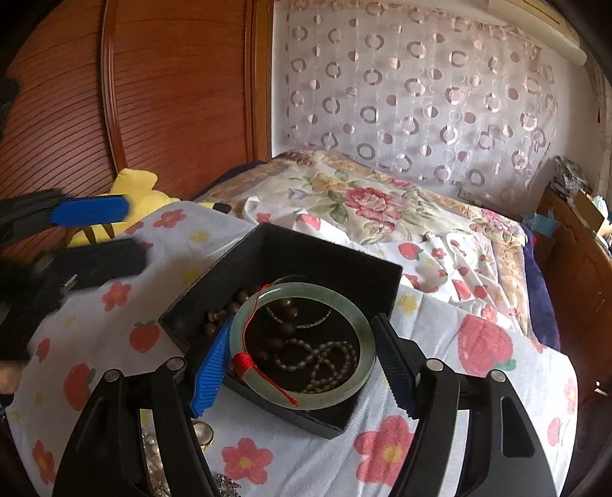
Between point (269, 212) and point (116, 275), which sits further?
point (269, 212)

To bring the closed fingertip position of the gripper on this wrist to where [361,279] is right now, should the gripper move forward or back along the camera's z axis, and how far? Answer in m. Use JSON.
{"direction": "forward", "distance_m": 0.056}

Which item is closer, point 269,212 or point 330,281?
point 330,281

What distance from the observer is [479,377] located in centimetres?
6.2

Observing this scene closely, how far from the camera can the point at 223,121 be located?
35.69 inches

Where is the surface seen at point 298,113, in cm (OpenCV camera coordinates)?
(-5.5, -127.4, 180.1)

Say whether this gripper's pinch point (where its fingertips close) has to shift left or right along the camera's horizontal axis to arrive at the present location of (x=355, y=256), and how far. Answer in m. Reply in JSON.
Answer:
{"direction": "right", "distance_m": 0.038}

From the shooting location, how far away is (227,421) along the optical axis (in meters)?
0.13

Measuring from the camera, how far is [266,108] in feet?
5.90

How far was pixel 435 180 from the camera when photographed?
63.56 inches

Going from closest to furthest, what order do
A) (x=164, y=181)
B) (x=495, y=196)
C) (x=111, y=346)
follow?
(x=111, y=346) < (x=164, y=181) < (x=495, y=196)

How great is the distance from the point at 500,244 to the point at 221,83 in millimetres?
1386

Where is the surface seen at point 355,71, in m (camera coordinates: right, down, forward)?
(0.389, -1.435, 1.367)

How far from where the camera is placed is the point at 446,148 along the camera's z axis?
4.654ft

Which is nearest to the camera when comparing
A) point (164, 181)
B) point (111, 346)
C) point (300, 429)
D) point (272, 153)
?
point (300, 429)

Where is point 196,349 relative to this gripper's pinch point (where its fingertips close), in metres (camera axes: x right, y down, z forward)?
(-0.045, 0.000, -0.047)

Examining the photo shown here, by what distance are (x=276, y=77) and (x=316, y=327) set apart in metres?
2.23

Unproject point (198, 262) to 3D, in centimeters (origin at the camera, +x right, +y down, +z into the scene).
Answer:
(-12.1, 0.5, 24.9)

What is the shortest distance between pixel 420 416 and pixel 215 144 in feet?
3.71

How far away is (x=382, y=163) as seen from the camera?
69.37 inches

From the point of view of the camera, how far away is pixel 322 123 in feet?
5.83

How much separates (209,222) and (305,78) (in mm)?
1930

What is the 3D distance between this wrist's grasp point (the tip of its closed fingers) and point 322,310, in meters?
0.07

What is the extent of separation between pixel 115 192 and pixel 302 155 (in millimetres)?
940

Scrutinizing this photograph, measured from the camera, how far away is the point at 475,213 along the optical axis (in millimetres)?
903

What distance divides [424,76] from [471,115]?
0.44 meters

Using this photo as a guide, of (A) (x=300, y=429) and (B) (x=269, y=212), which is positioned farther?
(B) (x=269, y=212)
